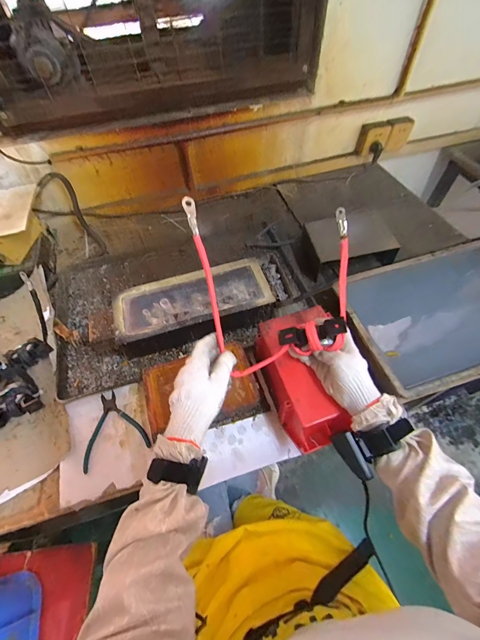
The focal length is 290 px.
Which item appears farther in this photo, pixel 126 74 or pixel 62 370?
pixel 126 74

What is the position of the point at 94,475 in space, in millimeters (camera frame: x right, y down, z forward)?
(-265, 283, 527)

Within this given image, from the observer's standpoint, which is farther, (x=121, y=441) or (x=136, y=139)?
(x=136, y=139)

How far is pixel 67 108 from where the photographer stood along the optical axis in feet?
2.389

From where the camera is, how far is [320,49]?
784 mm

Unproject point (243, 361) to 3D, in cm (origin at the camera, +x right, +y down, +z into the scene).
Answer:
(0.7, 8.2, 57.5)

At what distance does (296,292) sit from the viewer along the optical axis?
75.1 centimetres

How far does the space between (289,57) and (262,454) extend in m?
1.007

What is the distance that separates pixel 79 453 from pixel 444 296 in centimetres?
100.9

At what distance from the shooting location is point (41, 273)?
0.705 metres

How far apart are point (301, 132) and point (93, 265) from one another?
787 millimetres

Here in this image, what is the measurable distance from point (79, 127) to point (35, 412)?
725 mm

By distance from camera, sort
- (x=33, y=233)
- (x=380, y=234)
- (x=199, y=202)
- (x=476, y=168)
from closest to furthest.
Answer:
(x=380, y=234)
(x=33, y=233)
(x=199, y=202)
(x=476, y=168)

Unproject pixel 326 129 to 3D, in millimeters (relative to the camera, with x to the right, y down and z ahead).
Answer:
(297, -652, 990)

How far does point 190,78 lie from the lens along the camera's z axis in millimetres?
759

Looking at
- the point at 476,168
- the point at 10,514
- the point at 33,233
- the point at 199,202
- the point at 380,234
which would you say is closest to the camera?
the point at 10,514

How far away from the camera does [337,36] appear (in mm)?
771

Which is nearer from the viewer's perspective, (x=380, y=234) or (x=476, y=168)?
(x=380, y=234)

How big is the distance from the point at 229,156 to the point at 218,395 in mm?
858

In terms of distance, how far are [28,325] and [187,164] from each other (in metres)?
0.658

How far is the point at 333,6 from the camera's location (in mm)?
721

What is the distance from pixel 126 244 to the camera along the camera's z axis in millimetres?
885

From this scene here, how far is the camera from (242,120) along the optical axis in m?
0.876
